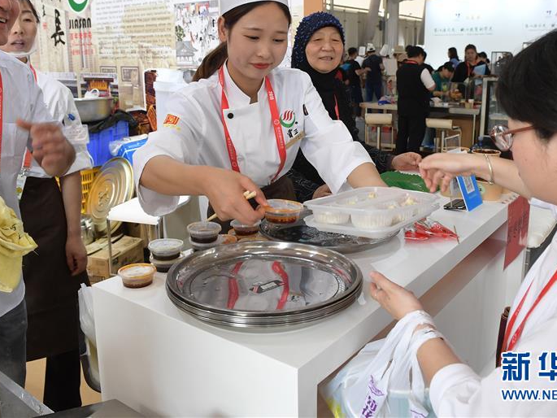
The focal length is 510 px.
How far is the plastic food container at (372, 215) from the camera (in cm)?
129.7
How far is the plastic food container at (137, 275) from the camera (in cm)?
118.4
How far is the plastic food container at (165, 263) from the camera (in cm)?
125.7
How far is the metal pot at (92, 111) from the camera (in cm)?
380.3
